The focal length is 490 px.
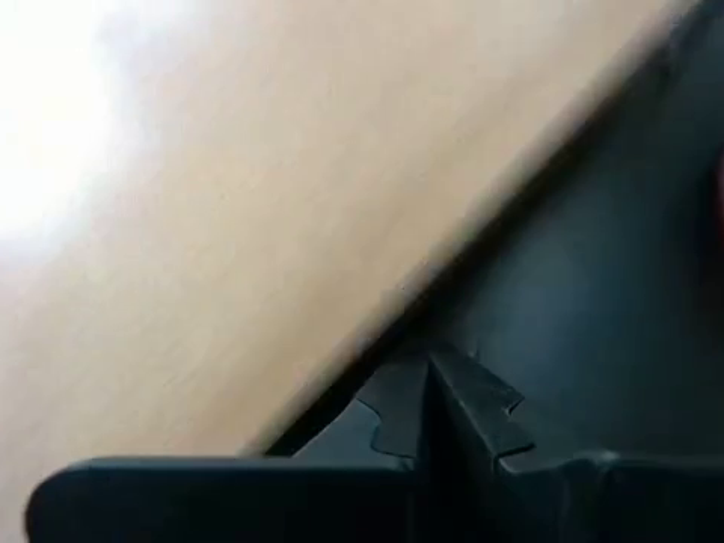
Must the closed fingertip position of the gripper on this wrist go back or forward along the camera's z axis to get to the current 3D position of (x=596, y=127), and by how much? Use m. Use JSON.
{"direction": "forward", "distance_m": 0.039}

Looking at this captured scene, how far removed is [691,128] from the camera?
0.14 m

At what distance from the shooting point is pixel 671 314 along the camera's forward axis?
127 mm

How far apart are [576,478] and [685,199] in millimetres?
130

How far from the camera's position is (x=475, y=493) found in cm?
6.7

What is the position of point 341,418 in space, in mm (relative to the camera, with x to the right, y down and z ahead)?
(-3, 21, 69)

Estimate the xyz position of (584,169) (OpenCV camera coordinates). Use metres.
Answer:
(0.067, -0.031, 0.144)

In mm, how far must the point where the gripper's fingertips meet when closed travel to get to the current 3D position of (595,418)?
47

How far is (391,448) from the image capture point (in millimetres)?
60

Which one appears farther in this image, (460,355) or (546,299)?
(546,299)

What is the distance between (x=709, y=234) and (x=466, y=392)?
106 mm

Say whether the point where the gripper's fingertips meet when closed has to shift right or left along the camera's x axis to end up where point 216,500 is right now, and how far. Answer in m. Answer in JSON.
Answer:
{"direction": "left", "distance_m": 0.025}

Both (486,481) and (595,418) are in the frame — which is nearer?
(486,481)

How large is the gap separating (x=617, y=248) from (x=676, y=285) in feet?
0.06

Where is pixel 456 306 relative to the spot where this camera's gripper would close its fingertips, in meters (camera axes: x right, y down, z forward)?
(0.011, -0.010, 0.027)

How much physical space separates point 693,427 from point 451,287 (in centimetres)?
6.9

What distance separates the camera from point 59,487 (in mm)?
35

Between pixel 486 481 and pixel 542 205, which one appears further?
pixel 542 205

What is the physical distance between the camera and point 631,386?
0.398 feet

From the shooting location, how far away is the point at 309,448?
0.06 m

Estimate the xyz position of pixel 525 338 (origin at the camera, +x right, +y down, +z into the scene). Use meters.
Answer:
(0.044, 0.018, 0.129)

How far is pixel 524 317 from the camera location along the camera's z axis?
132mm

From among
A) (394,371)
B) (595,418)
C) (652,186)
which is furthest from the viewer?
(652,186)

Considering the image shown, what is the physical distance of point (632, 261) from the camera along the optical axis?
134 mm

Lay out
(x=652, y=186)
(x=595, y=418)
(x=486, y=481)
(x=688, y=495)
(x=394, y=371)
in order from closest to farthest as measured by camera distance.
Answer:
(x=688, y=495), (x=486, y=481), (x=394, y=371), (x=595, y=418), (x=652, y=186)

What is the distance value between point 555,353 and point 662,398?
0.03 meters

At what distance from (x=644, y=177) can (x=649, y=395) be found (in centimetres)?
6.5
